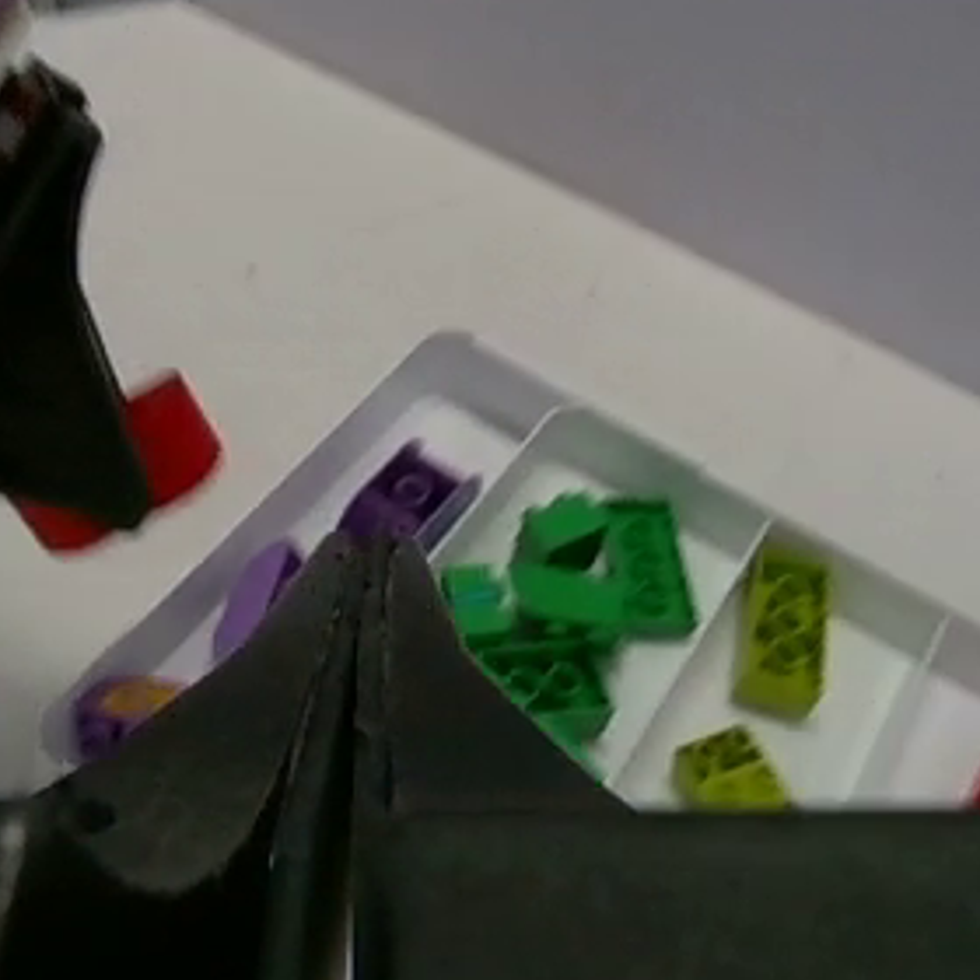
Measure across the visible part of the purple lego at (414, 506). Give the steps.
Physical size ≈ 3.8 cm
Endpoints: (374, 472), (444, 532)
Size in pixels = √((444 - 374)² + (532 - 472)²) = 92 px
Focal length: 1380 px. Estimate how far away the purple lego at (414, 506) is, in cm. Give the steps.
Depth = focal length × physical size / size in pixels = 1380 × 3.8 / 92 = 57.0 cm
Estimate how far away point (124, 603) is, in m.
0.55
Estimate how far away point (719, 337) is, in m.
0.70
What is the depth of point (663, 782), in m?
0.52
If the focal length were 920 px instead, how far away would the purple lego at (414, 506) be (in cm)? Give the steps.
Depth = focal length × physical size / size in pixels = 920 × 3.8 / 92 = 38.0 cm
